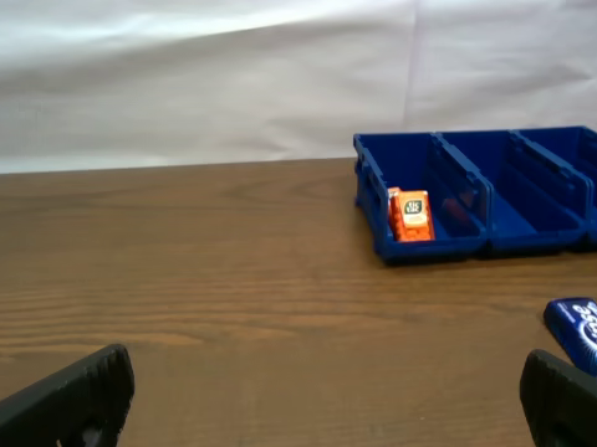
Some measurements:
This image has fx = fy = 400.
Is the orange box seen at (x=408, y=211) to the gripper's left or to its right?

Right.

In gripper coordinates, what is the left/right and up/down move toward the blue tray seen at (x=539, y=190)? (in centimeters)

21.8 cm right and 8.9 cm down.

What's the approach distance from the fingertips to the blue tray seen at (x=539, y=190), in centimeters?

35.3 cm.

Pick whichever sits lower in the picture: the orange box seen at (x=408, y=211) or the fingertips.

The fingertips.

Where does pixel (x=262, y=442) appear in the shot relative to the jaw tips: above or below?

Below.

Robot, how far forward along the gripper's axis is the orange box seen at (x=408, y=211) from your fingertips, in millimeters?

298 mm.

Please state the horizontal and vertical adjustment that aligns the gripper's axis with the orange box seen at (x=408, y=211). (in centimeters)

7.0 cm right and 9.3 cm down.

